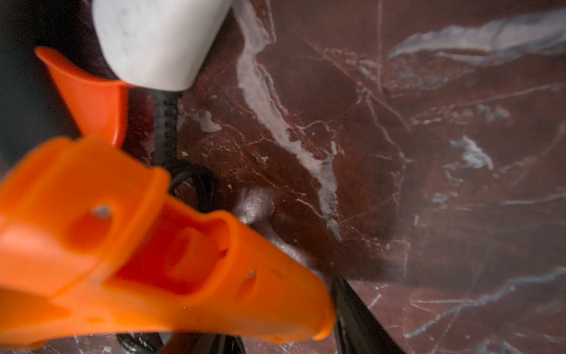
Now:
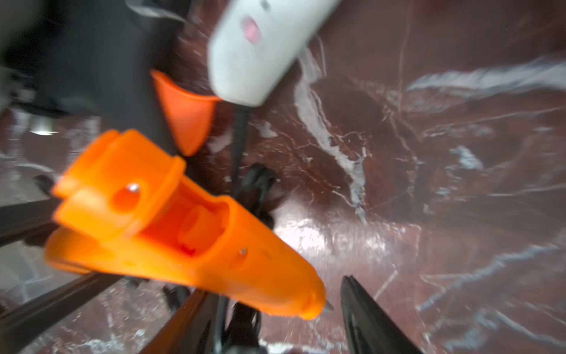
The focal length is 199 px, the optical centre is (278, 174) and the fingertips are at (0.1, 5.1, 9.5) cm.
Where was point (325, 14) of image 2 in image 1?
out of view
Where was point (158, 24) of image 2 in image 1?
out of view
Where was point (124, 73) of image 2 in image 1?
out of view
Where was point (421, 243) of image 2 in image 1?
[411, 262]
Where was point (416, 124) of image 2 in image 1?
[403, 107]
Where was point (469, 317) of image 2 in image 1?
[469, 348]
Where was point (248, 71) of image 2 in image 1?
[149, 36]
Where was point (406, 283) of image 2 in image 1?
[392, 308]
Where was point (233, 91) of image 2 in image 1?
[136, 69]
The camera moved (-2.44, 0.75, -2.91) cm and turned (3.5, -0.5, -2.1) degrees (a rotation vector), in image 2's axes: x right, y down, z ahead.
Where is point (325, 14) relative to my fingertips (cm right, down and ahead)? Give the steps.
Match in image 1: out of view, so can't triangulate
Depth ≈ 8.4 cm
Right of the camera ≈ 2.0 cm
Down from the camera ≈ -6.3 cm
Offset = (right, down, depth) - fingertips = (2.0, -6.3, 8.4) - (0.1, 5.1, 9.5) = (1.9, -11.4, -1.1) cm
Between the fingers? no
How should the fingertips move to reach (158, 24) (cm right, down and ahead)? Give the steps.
Match in image 1: out of view, so can't triangulate
Depth ≈ 9.8 cm
Right of the camera ≈ -5.9 cm
Down from the camera ≈ -6.9 cm
Offset = (right, down, depth) - fingertips = (-5.9, -6.9, 9.8) - (0.1, 5.1, 9.5) = (-6.0, -12.0, 0.3) cm
Between the fingers? no
